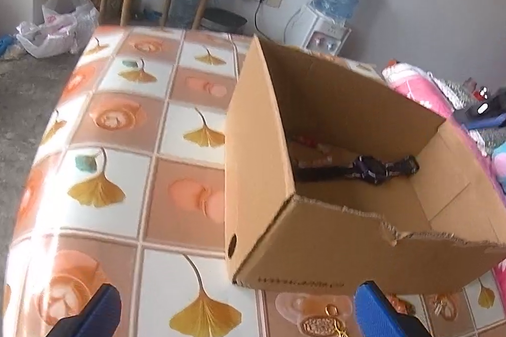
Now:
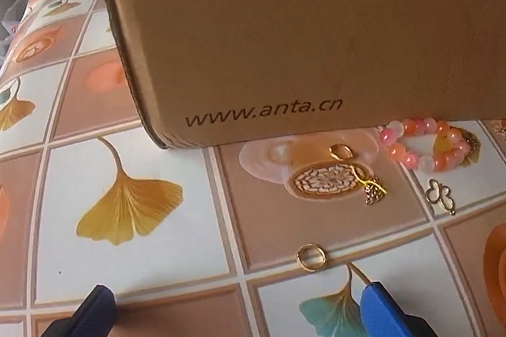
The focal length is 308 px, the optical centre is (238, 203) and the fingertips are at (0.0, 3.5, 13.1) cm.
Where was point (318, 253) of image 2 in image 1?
out of view
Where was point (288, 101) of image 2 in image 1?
[315, 281]
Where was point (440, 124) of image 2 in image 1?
[393, 299]
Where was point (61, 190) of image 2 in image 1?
[155, 288]
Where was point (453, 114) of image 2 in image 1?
[404, 292]
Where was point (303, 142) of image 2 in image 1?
[312, 299]
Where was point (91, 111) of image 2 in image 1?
[176, 226]
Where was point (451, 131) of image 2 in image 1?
[398, 304]
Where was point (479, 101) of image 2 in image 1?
[425, 287]
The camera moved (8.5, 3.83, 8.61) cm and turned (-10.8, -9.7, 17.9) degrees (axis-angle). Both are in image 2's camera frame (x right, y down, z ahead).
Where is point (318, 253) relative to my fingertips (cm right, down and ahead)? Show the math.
Same point in image 1: out of view, so can't triangulate
Depth by eye ≈ 12.5 cm
Right of the camera ≈ 3.4 cm
Down from the camera ≈ 2.1 cm
From the fingertips = (right, down, depth) − fingertips = (3.4, 2.1, 12.5) − (0.0, 3.5, 13.1) = (3.4, -1.4, -0.6) cm
Is that point where the fingertips would close? maybe
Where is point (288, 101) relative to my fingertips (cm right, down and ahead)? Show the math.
Same point in image 1: (315, 281)
Lens distortion: small
Without the rotation = (315, 281) rotated by (10.8, 9.7, -17.9) degrees = (383, 189)
Disparity in x = 383 − 288 = 95 px
Pixels from centre = 383 − 238 = 145 px
Depth = (focal length × move right − pixels from centre × move ahead) ÷ disparity = (308 × 8.5 − 145 × 8.61) ÷ 95 = (2618 − 1248.45) ÷ 95 = 1369.55 ÷ 95 = 14.4 cm
Right of the camera ≈ 2.4 cm
Down from the camera ≈ -5.0 cm
From the fingertips = (right, down, depth) − fingertips = (2.4, -5.0, 14.4) − (0.0, 3.5, 13.1) = (2.4, -8.5, 1.3) cm
Is that point where the fingertips would close? no
